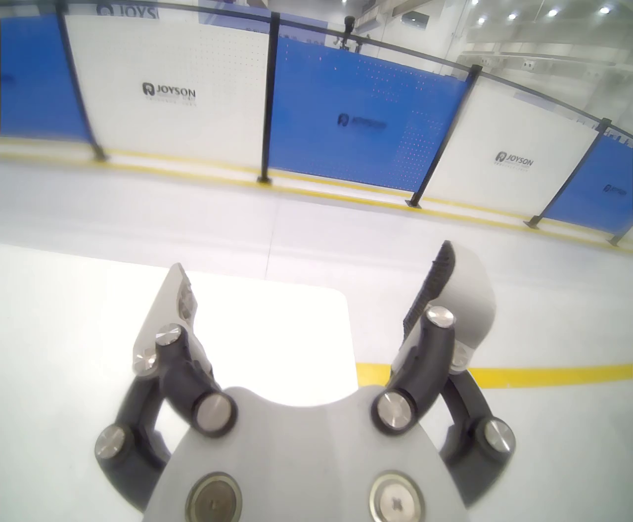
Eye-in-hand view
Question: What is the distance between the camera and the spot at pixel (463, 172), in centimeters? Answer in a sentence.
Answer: Looking through the camera, the spot at pixel (463, 172) is about 218.0 centimeters away.

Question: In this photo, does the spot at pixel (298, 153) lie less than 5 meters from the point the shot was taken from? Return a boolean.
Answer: True

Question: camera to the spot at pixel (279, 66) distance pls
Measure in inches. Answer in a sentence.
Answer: The spot at pixel (279, 66) is at a depth of 63.4 inches.

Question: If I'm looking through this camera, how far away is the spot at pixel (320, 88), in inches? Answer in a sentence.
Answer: The spot at pixel (320, 88) appears at a camera distance of 67.4 inches.

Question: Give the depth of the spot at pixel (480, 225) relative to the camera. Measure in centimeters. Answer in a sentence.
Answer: In this image, the depth of the spot at pixel (480, 225) is roughly 217.3 centimeters.

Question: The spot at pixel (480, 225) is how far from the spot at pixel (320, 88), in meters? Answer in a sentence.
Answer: The real-world distance between the spot at pixel (320, 88) and the spot at pixel (480, 225) is approximately 1.841 meters.

